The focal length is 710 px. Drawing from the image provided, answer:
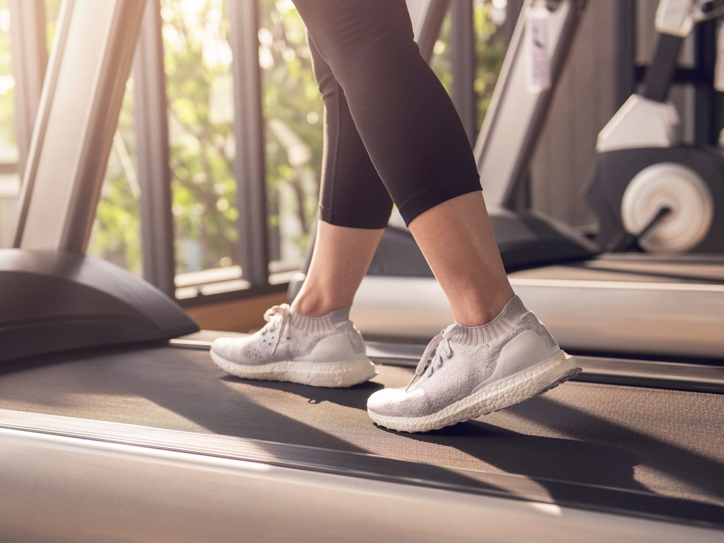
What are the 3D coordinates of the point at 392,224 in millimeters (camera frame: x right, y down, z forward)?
(94, -145, 2193)

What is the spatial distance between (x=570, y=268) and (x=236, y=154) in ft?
4.91

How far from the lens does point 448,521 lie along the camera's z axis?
66cm

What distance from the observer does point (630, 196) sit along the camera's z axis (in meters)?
3.15

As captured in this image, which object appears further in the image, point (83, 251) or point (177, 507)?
point (83, 251)

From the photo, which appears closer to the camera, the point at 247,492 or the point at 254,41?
the point at 247,492

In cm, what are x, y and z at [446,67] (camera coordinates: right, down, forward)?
(51, -124, 435)

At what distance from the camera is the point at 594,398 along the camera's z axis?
3.40 feet

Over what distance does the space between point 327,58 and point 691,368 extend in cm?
85

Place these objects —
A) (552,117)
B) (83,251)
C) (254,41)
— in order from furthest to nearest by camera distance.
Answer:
(552,117)
(254,41)
(83,251)

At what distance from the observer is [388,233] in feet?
7.07

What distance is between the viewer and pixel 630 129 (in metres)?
3.27

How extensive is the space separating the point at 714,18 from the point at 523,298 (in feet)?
9.26

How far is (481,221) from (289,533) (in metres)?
0.39

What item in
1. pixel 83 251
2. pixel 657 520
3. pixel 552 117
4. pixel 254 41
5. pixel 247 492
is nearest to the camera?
pixel 657 520

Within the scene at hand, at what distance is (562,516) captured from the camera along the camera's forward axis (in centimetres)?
62

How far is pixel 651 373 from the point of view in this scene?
1.18 metres

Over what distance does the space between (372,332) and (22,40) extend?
144cm

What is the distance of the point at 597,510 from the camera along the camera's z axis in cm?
62

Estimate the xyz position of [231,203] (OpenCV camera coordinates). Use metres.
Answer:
(-0.58, -0.30, 3.18)

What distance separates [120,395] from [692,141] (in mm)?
4223

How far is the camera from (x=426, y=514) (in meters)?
0.67

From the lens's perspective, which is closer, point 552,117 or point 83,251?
point 83,251
